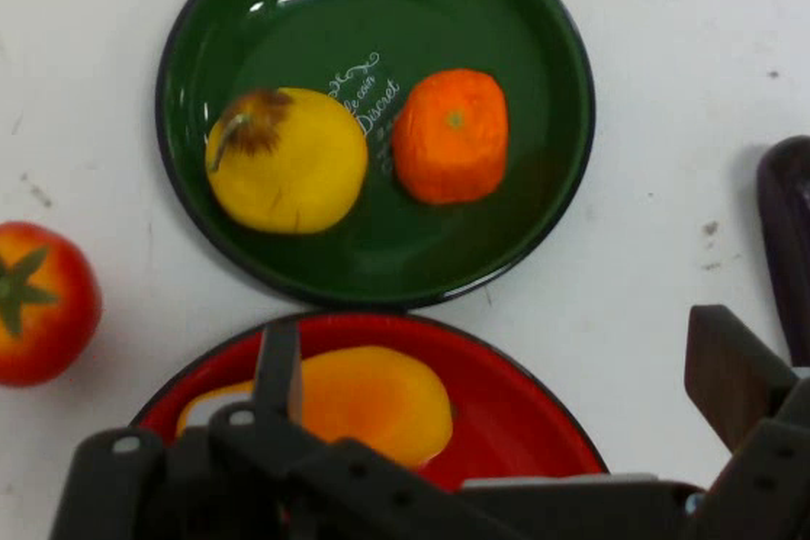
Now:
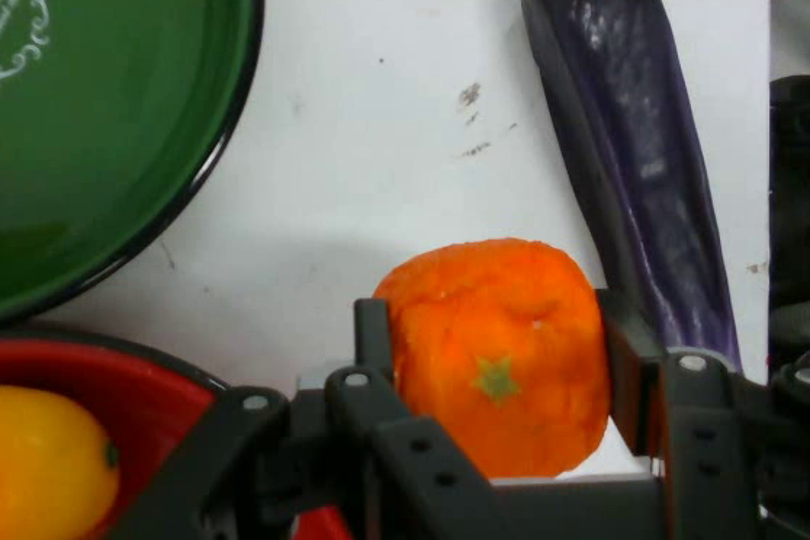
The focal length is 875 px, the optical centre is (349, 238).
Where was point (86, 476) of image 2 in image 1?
[444, 416]
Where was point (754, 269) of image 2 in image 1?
out of view
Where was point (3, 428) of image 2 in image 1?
[403, 371]
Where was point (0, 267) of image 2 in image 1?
[381, 278]
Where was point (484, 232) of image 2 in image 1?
hidden
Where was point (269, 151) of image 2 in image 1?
[565, 239]
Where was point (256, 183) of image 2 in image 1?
[553, 258]
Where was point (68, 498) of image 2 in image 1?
[435, 425]
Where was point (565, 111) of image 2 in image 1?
[783, 250]
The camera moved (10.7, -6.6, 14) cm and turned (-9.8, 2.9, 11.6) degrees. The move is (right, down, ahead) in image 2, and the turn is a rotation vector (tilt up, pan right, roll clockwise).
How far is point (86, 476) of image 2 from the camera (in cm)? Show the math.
Match in image 1: (444, 416)
Lens distortion: small
With the camera's turn undone = (444, 416) rotated by (9.8, -2.9, -11.6) degrees = (416, 247)
Shift in x = 416 - 86 = 330 px
Pixels from centre = 416 - 349 = 67 px
Depth = (focal length · move right - pixels from centre · move ahead) / shift = (875 · 10.7 - 67 · 14) / 330 = (9362.5 - 938) / 330 = 8424.5 / 330 = 25.5 cm
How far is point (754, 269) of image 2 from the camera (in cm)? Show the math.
Match in image 1: out of view, so can't triangulate
Depth ≈ 30.9 cm
